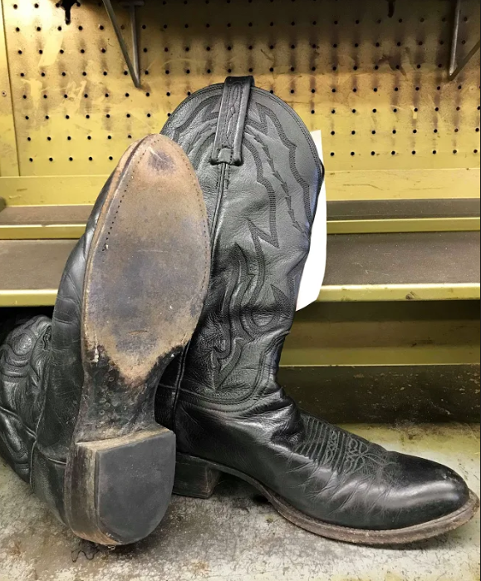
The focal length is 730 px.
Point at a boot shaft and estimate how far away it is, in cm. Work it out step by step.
Position in the image: (247, 233)
Endpoints: (240, 400), (250, 81)
Size in the image = sqrt((250 - 240)^2 + (400 - 81)^2) = 319 px
Real size: about 24.7 cm
Depth = focal length * real size / size in the image = 730 * 24.7 / 319 = 56.5 cm
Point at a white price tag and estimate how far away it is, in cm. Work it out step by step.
Position in the image: (316, 247)
Endpoints: (309, 303), (319, 130)
Size in the image = sqrt((319 - 309)^2 + (303 - 130)^2) = 173 px
Real size: about 14.1 cm
Depth = focal length * real size / size in the image = 730 * 14.1 / 173 = 59.5 cm
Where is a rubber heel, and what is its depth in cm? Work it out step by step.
Position in the image: (120, 486)
Endpoints: (76, 534), (171, 432)
Size in the image = sqrt((171 - 76)^2 + (534 - 432)^2) = 139 px
Real size: about 9.3 cm
Depth = focal length * real size / size in the image = 730 * 9.3 / 139 = 48.8 cm
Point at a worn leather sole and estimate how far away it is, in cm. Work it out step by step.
Position in the image: (134, 342)
Endpoints: (107, 541), (160, 135)
Size in the image = sqrt((160 - 107)^2 + (541 - 135)^2) = 409 px
Real size: about 26.9 cm
Depth = focal length * real size / size in the image = 730 * 26.9 / 409 = 48.0 cm
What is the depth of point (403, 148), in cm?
78.9
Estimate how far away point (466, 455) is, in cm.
64.7
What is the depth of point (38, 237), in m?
0.707
